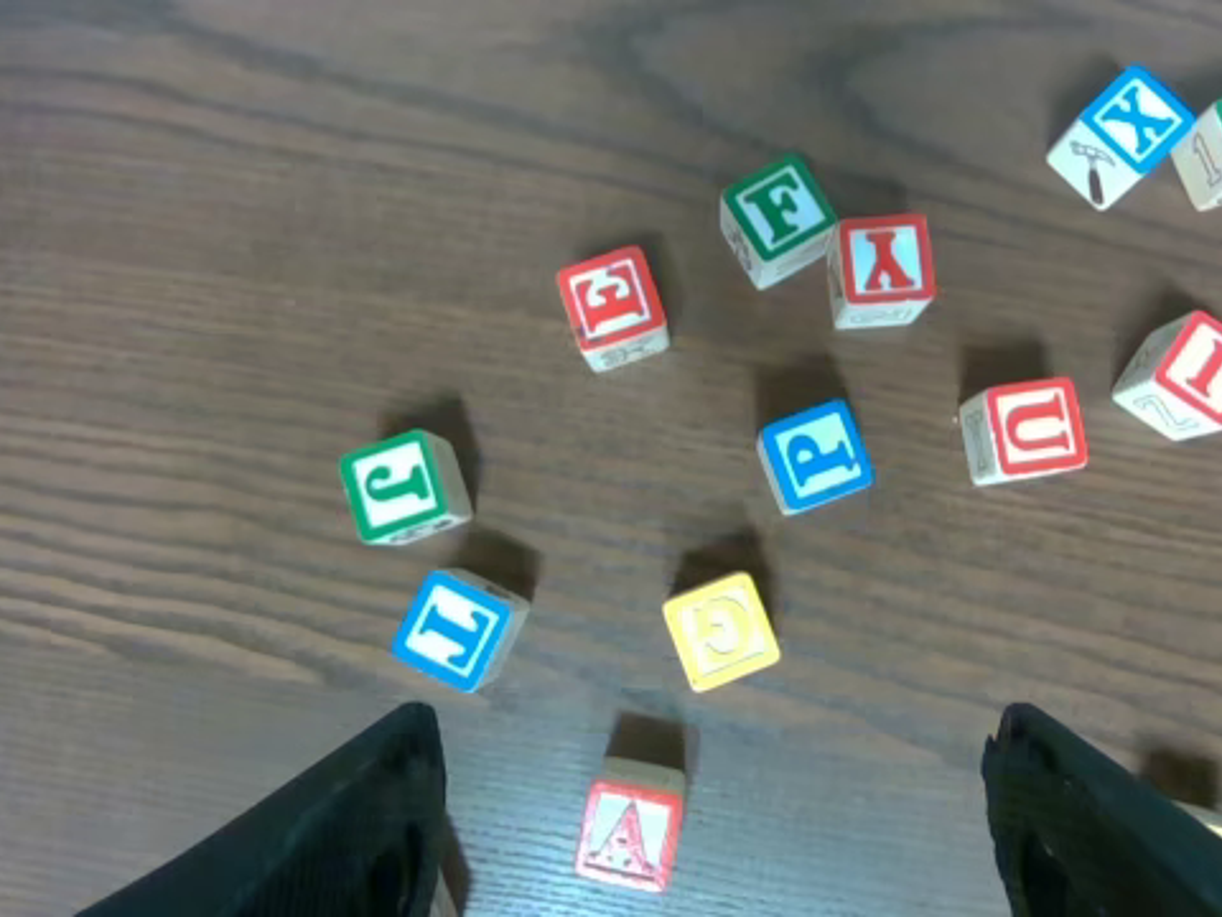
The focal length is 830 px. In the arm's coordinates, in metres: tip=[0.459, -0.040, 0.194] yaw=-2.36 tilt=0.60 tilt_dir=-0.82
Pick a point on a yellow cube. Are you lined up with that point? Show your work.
Yellow cube: at (716, 620)
Spot straight below the gripper: (693, 642)
Gap right in the image ≈ 0.008 m
Gap up in the image ≈ 0.008 m
Image right, in the arm's axes = (cos(yaw), sin(yaw)) = (cos(-2.36), sin(-2.36)) = (-0.710, -0.704)
Image up, in the arm's axes = (-sin(yaw), cos(yaw)) = (0.704, -0.710)
Move = gap right * image right + gap up * image up = 0.008 * (-0.710, -0.704) + 0.008 * (0.704, -0.710) = (0.000, -0.011) m
Target = tip + move = (0.459, -0.040) + (0.000, -0.011) = (0.459, -0.051) m
Length of the move = sqrt(0.000^2 + (-0.011)^2) = 0.011 m
Lined up (within 0.02 m)? 0.011 < 0.02, so yes
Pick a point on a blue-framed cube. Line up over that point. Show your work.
Blue-framed cube: at (813, 449)
Spot straight below the gripper: (693, 642)
Gap right in the image ≈ 0.038 m
Gap up in the image ≈ 0.062 m
Image right, in the arm's axes = (cos(yaw), sin(yaw)) = (cos(-2.36), sin(-2.36)) = (-0.710, -0.704)
Image up, in the arm's axes = (-sin(yaw), cos(yaw)) = (0.704, -0.710)
Move = gap right * image right + gap up * image up = 0.038 * (-0.710, -0.704) + 0.062 * (0.704, -0.710) = (0.017, -0.071) m
Target = tip + move = (0.459, -0.040) + (0.017, -0.071) = (0.476, -0.111) m
Length of the move = sqrt(0.017^2 + (-0.071)^2) = 0.073 m
Lined up to begin with (within 0.02 m)? 0.073 >= 0.02, so no
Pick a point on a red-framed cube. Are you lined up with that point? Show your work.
Red-framed cube: at (609, 291)
Spot straight below the gripper: (693, 642)
Gap right in the image ≈ -0.029 m
Gap up in the image ≈ 0.114 m
Image right, in the arm's axes = (cos(yaw), sin(yaw)) = (cos(-2.36), sin(-2.36)) = (-0.710, -0.704)
Image up, in the arm's axes = (-sin(yaw), cos(yaw)) = (0.704, -0.710)
Move = gap right * image right + gap up * image up = -0.029 * (-0.710, -0.704) + 0.114 * (0.704, -0.710) = (0.101, -0.061) m
Target = tip + move = (0.459, -0.040) + (0.101, -0.061) = (0.560, -0.101) m
Length of the move = sqrt(0.101^2 + (-0.061)^2) = 0.118 m
Lined up (within 0.02 m)? 0.118 >= 0.02, so no
